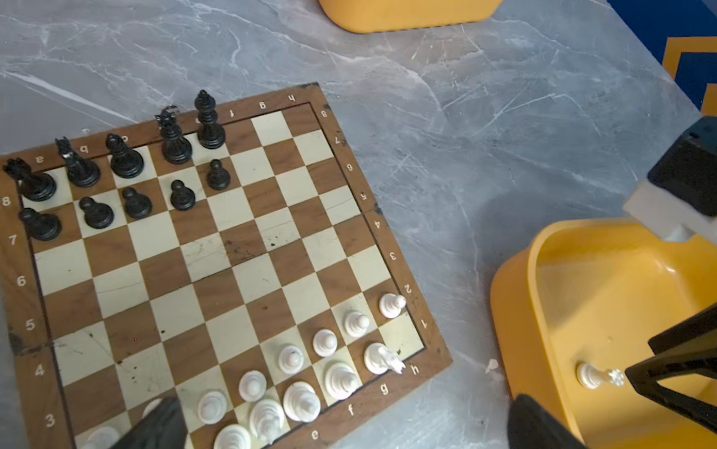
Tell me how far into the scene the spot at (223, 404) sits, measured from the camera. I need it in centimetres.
20.0 cm.

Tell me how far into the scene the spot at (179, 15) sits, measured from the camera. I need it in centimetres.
30.8 cm.

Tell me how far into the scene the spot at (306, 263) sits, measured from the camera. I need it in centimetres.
24.7 cm.

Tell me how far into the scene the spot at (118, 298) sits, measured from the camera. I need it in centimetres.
20.8 cm.

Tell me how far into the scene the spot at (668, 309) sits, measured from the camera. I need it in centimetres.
33.6 cm.

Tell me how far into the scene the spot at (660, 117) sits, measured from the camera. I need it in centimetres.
44.5 cm.

